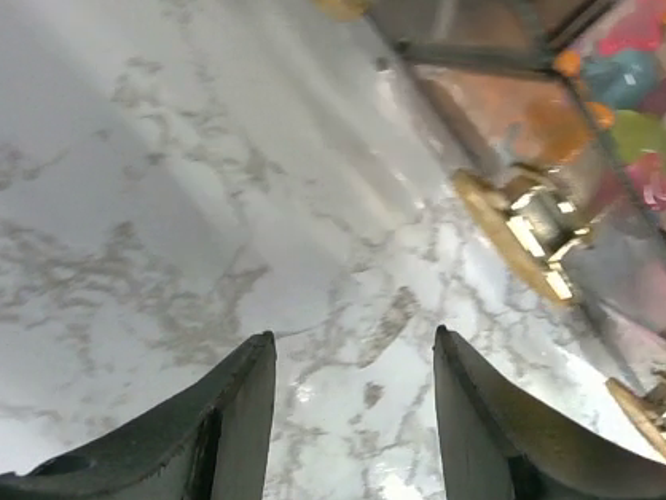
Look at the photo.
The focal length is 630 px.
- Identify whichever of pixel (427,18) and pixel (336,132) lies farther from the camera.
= pixel (336,132)
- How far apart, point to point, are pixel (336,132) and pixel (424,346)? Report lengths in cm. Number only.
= 6.8
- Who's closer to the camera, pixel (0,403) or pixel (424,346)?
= pixel (0,403)
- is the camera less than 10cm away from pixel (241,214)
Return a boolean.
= False
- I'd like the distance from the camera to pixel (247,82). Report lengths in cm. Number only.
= 14.8
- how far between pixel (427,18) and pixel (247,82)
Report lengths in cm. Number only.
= 4.6
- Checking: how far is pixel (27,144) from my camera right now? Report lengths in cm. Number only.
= 14.0
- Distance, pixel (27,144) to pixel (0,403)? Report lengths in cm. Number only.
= 6.5
